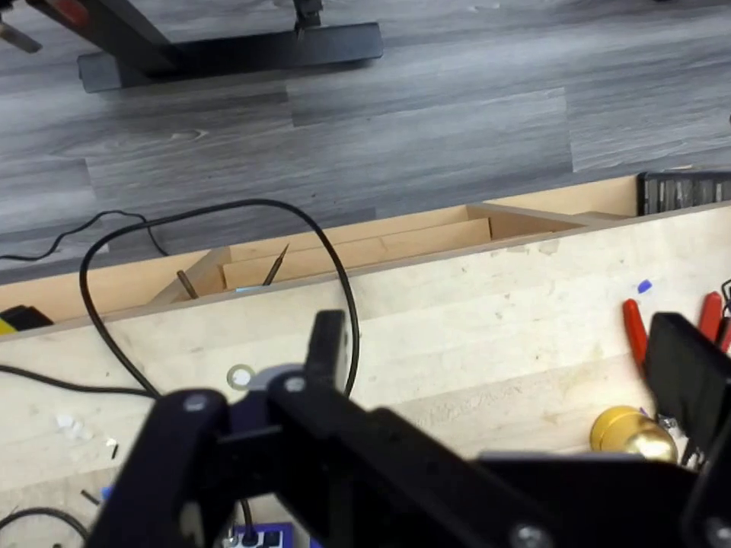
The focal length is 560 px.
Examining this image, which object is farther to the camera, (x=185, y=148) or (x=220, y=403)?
(x=185, y=148)

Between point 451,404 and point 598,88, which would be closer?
point 451,404

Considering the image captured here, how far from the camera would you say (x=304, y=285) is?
53.5 centimetres

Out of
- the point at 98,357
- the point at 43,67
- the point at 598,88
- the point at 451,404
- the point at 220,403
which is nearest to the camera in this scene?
the point at 220,403

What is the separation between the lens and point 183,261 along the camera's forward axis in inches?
54.46

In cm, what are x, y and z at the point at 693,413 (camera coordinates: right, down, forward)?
(8.0, 3.4, 13.3)

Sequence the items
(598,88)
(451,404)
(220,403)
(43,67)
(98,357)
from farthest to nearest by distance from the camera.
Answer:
(598,88) > (43,67) > (451,404) > (98,357) > (220,403)

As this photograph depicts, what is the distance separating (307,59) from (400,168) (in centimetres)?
36.5

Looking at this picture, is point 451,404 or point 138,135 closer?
point 451,404

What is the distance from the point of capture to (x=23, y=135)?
4.621ft

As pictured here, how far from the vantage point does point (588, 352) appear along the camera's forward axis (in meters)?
0.58

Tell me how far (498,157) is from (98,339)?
49.74 inches

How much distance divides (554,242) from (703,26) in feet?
4.73

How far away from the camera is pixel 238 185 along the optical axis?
1.48 metres

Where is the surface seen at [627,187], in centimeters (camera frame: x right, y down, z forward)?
(71.2, -23.5, 148.7)

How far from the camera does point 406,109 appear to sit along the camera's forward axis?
150.3 cm

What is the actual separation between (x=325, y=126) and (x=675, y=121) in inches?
40.11

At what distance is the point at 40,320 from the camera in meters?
0.79

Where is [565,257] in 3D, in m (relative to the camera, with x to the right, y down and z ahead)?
(0.203, -0.017, 0.558)

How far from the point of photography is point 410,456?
3.42 inches

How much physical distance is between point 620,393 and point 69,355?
54.8cm

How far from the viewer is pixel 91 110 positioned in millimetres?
1416

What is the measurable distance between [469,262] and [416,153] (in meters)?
1.03
